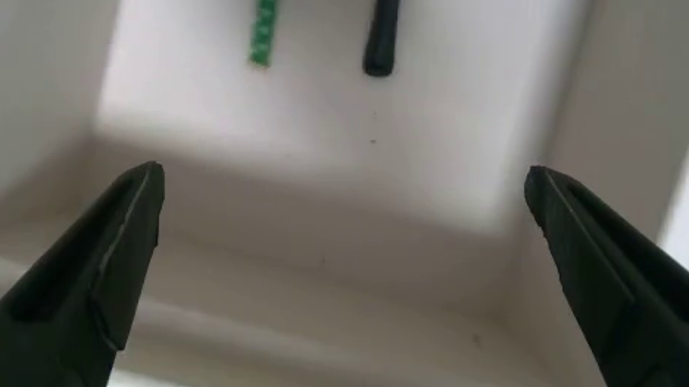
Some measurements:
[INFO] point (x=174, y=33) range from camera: 0.333m
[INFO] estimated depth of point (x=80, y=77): 0.310m
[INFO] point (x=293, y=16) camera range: 0.331m
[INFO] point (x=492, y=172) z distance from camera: 0.349m
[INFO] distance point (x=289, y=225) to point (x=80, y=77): 0.176m
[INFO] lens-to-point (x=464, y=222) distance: 0.355m
